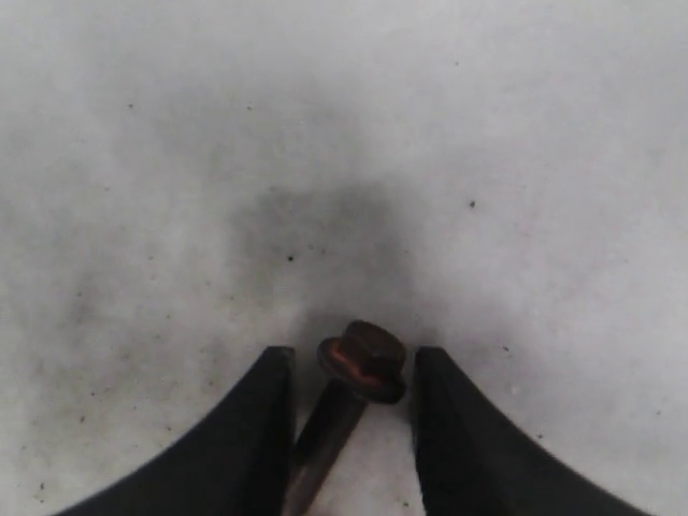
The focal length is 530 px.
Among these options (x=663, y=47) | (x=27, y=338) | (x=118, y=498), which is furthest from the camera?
(x=27, y=338)

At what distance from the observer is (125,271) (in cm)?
12.9

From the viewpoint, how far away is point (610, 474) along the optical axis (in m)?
0.118

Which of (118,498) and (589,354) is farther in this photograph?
(589,354)

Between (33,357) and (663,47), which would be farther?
(33,357)

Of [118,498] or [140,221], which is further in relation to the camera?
[140,221]

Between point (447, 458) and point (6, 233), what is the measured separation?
4.56 inches

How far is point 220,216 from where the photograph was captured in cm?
12.5

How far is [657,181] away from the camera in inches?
4.42

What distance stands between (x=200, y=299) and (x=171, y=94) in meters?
0.049

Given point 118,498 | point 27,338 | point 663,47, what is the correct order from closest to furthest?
point 118,498 < point 663,47 < point 27,338

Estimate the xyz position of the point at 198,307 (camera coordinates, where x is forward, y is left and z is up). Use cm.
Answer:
(12.8, 3.5, -1.8)

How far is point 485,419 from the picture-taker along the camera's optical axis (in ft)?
0.279

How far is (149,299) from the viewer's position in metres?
0.129

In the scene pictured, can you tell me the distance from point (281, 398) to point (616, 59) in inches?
3.80

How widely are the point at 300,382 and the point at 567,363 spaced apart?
60 mm

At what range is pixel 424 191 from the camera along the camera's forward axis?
11.9 centimetres

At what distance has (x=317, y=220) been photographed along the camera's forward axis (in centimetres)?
12.2

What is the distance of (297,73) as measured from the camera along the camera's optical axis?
0.120 m

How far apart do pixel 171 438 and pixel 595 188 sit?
11.5 cm

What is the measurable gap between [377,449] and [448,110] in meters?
0.080

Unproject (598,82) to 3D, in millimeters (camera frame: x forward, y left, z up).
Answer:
(112, -53, 32)

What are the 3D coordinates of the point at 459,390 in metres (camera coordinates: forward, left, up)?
(0.094, -0.020, -0.028)
